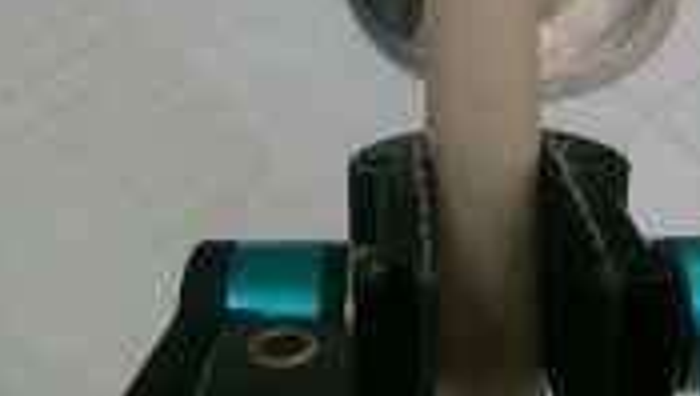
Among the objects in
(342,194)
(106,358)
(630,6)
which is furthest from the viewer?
(630,6)

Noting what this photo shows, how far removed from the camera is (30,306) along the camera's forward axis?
12.21 inches

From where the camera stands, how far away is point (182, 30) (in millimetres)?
370

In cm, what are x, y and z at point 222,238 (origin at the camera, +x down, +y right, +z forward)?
(1.4, -4.6, 31.9)

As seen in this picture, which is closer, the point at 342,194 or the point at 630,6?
the point at 342,194

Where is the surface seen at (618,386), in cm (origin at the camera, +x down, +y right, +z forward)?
(1.7, 2.4, 7.8)

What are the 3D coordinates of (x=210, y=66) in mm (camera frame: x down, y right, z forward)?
(-54, -57, 359)

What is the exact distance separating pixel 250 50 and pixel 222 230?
84 mm

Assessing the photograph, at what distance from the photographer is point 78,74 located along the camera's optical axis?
14.22 inches

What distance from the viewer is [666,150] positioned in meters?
0.326

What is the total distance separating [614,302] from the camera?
2.99 inches

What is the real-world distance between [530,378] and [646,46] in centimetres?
27.9

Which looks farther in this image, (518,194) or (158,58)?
(158,58)

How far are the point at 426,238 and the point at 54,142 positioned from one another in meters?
0.287

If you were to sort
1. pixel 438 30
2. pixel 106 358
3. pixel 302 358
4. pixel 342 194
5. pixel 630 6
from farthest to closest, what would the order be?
pixel 630 6 → pixel 342 194 → pixel 106 358 → pixel 438 30 → pixel 302 358

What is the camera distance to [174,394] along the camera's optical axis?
77 millimetres

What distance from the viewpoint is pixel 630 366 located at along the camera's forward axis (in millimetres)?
77

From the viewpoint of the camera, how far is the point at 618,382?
78 millimetres

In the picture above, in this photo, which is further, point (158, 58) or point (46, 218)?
point (158, 58)

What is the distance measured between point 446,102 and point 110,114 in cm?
27.0

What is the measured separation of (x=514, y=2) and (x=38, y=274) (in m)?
0.258

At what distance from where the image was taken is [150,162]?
1.107 feet
